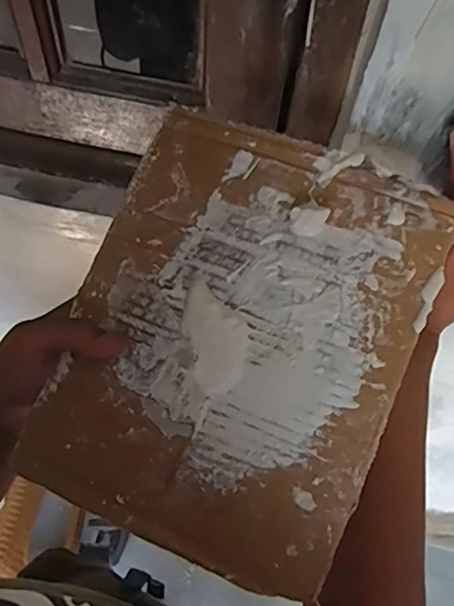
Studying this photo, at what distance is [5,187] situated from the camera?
50.6cm

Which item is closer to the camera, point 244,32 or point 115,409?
point 115,409

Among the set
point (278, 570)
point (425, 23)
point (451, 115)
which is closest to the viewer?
point (278, 570)

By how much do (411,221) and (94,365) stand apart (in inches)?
7.92

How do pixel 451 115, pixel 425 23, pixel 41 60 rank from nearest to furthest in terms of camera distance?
pixel 425 23 < pixel 451 115 < pixel 41 60

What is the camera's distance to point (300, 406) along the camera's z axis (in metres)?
0.291

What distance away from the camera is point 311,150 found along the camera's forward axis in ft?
1.098

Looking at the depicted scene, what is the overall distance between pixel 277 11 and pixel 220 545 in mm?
316

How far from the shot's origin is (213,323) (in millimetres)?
305

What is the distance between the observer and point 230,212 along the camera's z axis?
0.331 metres

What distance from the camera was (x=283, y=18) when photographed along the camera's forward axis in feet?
1.162

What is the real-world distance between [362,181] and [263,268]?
78 mm

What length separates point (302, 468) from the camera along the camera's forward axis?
0.931 feet

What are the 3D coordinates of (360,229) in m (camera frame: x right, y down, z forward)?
(0.076, -0.042, 0.317)

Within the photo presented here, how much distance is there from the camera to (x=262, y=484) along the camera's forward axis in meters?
0.285

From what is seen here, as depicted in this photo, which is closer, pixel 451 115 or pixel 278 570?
pixel 278 570

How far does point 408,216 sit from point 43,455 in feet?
0.826

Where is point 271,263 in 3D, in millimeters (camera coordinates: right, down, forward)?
(25, -22, 317)

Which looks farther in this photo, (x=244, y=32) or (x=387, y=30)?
(x=244, y=32)

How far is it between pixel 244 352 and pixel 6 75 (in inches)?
11.89

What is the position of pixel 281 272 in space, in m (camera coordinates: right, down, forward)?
(0.031, -0.017, 0.315)

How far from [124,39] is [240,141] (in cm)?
13.4

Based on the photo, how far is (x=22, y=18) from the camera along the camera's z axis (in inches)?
15.40
